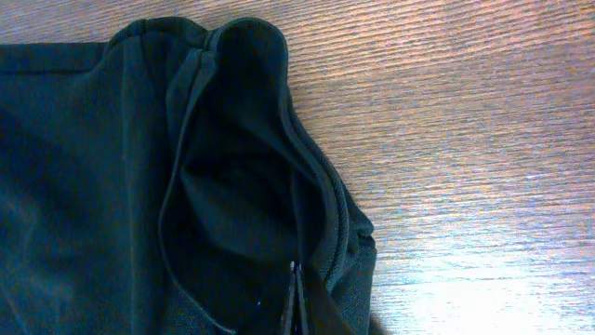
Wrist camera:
1. If I'm looking through this camera, how far away is the surface at (536, 163)?
A) 6.7 cm B) 28.7 cm C) 13.8 cm
C
2. Depth estimate for the surface at (69, 75), please.
A) 11.7 cm B) 8.1 cm C) 5.5 cm D) 17.0 cm
D
3. If you measured straight from the surface at (503, 129) to the surface at (591, 165) with a ruler, what would you get?
A) 1.8 cm B) 4.0 cm
B
4. I'd like the distance from the camera to the surface at (509, 47).
A) 14.0 cm B) 9.0 cm C) 21.7 cm D) 33.6 cm
A
5. What's the camera depth reading for the surface at (591, 165)?
A) 19.7 cm B) 13.5 cm
B
6. Estimate the distance from the camera to the surface at (557, 15).
A) 20.0 cm B) 13.7 cm
B
7. What distance separates the surface at (503, 129) from the camera?
A) 30.8 cm B) 14.0 cm
B
8. What is the distance between the camera and the surface at (527, 20)?
A) 9.2 cm B) 13.9 cm C) 20.8 cm
B
